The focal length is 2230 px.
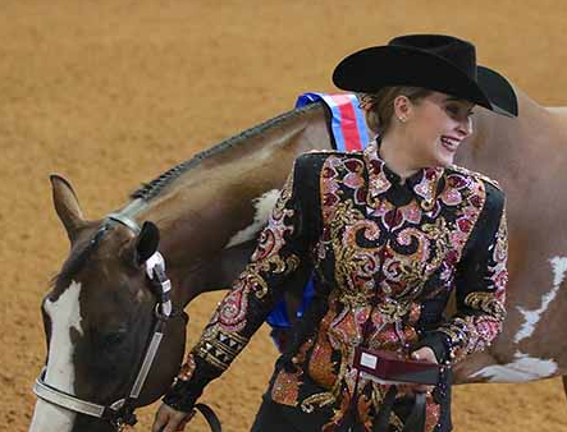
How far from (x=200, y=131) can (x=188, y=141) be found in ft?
1.85

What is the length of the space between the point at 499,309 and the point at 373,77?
693 mm

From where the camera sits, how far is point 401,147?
5634mm

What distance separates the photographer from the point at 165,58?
2336 centimetres

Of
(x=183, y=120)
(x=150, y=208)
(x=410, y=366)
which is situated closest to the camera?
(x=410, y=366)

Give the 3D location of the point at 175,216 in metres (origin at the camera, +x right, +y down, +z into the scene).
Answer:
(-0.32, 0.00, 6.66)

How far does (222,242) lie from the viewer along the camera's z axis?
681 cm

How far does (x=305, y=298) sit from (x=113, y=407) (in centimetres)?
65

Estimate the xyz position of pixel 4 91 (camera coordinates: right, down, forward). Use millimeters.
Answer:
(-2584, -1156, 20608)

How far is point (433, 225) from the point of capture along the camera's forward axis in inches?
222

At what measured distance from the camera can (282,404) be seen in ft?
19.3

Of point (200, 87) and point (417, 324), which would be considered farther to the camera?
point (200, 87)

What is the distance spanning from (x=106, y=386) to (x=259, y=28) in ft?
66.9

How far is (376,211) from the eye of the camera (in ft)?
18.4

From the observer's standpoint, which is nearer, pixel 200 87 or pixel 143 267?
pixel 143 267

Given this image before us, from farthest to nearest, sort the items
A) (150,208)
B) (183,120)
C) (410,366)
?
(183,120)
(150,208)
(410,366)

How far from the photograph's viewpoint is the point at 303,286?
260 inches

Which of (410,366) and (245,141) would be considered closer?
(410,366)

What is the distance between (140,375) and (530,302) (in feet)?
5.99

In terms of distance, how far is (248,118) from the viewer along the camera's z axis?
20.6 m

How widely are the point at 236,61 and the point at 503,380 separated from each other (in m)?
15.9

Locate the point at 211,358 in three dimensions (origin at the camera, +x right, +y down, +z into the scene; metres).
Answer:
(-0.19, 0.37, 5.79)

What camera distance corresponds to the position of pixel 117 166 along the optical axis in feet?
58.0
